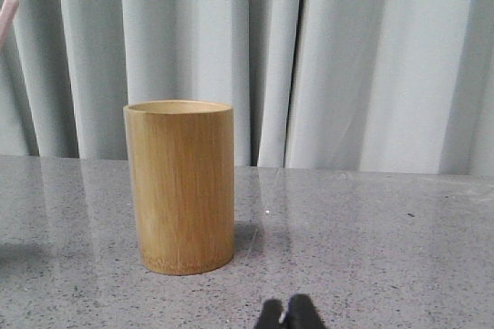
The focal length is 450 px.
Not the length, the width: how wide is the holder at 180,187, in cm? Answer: Around 7.9 cm.
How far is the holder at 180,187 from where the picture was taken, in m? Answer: Around 0.334 m.
